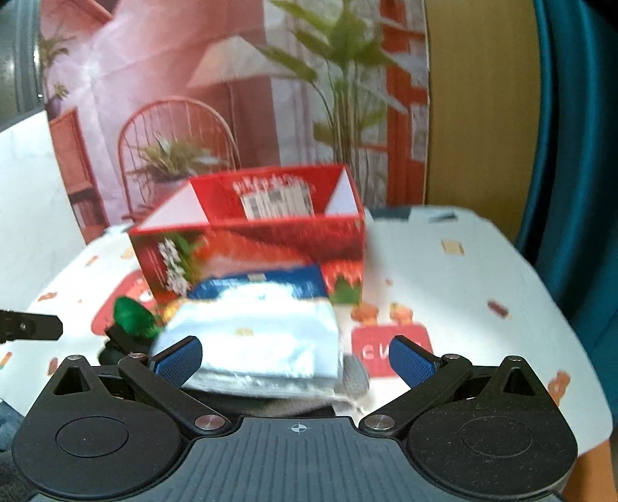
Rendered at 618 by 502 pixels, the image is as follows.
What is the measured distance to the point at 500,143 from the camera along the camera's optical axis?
49.0 centimetres

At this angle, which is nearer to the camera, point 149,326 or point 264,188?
point 149,326

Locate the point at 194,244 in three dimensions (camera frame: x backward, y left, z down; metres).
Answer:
(-0.333, 0.122, -0.030)

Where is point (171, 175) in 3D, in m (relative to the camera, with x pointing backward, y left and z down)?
(-0.761, 0.363, -0.274)

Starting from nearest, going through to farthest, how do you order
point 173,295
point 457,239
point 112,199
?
point 173,295 < point 457,239 < point 112,199

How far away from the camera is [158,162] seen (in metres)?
0.738

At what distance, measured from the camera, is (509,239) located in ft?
1.890

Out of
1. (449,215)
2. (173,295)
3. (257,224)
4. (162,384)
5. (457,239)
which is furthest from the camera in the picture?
(449,215)

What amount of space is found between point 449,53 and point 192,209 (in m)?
0.676

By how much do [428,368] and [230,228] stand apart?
0.879 ft

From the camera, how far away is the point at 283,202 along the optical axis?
522 mm

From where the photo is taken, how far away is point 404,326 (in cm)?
32.7

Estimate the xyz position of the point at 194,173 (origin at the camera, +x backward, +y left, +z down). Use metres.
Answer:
(-0.752, 0.284, -0.271)

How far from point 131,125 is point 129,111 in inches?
1.70

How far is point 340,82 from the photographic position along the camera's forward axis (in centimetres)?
57.4

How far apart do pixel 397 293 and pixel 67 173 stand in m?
1.117

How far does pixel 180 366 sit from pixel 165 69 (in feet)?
2.611

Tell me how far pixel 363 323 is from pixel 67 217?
1284 mm

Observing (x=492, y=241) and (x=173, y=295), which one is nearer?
(x=173, y=295)

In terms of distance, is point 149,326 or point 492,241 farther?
point 492,241

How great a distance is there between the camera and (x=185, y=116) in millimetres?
654

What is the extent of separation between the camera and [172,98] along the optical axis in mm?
624

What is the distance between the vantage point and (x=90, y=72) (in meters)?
0.559
